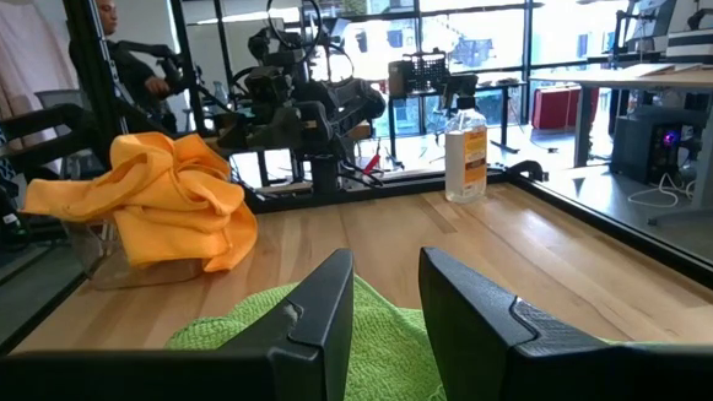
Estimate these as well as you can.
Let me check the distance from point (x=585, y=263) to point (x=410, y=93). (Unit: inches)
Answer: Roughly 172.0 inches in a straight line.
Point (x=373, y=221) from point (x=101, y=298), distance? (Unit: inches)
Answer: 16.0 inches
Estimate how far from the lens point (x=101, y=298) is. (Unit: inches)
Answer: Somewhere near 20.3 inches.
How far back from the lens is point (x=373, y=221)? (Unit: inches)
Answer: About 26.7 inches from the camera.
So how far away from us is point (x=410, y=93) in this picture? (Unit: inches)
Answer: It's about 182.5 inches away.
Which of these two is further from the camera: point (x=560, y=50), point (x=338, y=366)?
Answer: Point (x=560, y=50) is further.
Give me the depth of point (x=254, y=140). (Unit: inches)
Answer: Maybe 21.8 inches.
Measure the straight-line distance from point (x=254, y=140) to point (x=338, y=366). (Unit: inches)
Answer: ~20.2 inches
